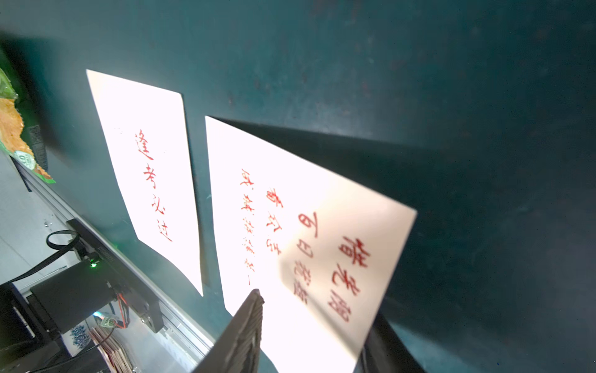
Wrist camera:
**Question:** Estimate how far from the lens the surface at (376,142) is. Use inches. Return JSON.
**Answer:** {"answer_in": 2.7}

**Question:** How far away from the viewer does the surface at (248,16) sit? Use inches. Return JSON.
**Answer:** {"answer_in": 3.0}

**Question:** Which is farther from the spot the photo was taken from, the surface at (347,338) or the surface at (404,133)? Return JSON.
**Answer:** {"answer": "surface at (347,338)"}

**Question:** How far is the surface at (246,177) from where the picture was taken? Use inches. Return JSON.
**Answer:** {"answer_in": 3.9}

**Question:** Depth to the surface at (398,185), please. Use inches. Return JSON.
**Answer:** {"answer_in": 2.7}

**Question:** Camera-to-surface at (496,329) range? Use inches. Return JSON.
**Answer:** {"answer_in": 2.8}

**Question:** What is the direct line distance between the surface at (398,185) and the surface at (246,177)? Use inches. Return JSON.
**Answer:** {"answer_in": 2.5}

